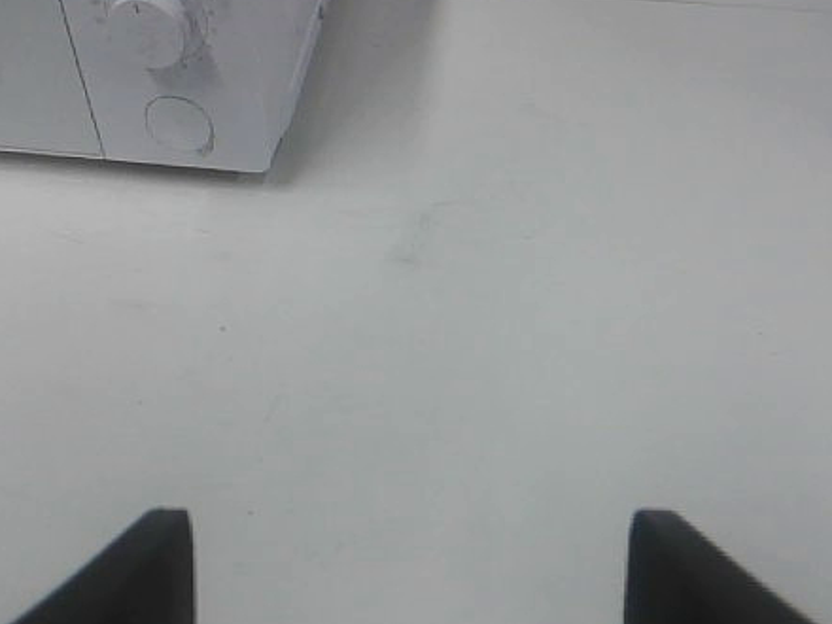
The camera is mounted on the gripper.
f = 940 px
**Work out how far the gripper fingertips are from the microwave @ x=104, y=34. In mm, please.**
418 millimeters

